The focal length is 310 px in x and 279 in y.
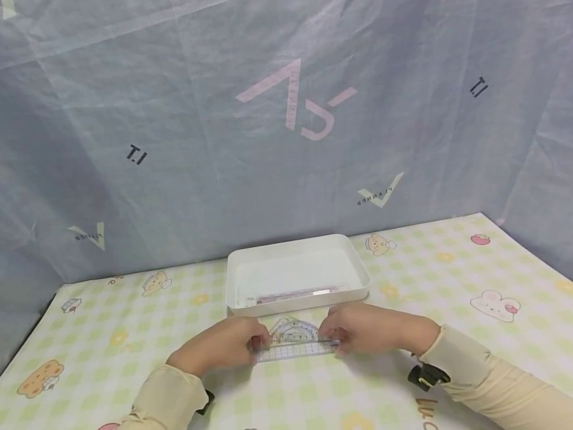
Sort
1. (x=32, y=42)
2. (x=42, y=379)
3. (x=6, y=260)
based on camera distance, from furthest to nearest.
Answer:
(x=6, y=260)
(x=42, y=379)
(x=32, y=42)

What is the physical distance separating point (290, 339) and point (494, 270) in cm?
41.5

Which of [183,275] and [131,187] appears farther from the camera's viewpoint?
[183,275]

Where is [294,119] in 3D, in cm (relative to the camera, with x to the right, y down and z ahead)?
(1.3, -17.7, 52.1)

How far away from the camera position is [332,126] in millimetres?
544

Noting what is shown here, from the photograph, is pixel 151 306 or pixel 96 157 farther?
pixel 151 306

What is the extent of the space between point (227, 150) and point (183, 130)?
0.080m

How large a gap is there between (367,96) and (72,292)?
2.542 ft

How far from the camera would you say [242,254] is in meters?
0.700

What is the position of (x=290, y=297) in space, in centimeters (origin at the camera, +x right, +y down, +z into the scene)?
(0.6, 17.4, 60.0)

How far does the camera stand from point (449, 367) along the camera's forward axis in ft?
1.171

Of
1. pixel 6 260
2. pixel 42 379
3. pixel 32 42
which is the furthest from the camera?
pixel 6 260

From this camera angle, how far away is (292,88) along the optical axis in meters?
0.488

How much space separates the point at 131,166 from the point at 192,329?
343 millimetres

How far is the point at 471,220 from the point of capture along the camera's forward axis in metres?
0.758

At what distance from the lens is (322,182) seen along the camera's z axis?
62.0cm

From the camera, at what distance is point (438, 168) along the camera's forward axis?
2.228ft

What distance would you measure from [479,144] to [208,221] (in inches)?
22.77

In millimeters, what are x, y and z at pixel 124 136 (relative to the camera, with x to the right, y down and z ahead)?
(-266, -143, 504)

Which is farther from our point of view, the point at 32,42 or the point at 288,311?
the point at 288,311

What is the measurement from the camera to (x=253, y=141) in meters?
0.536

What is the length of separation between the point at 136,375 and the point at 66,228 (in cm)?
37.6

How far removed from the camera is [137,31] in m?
0.416
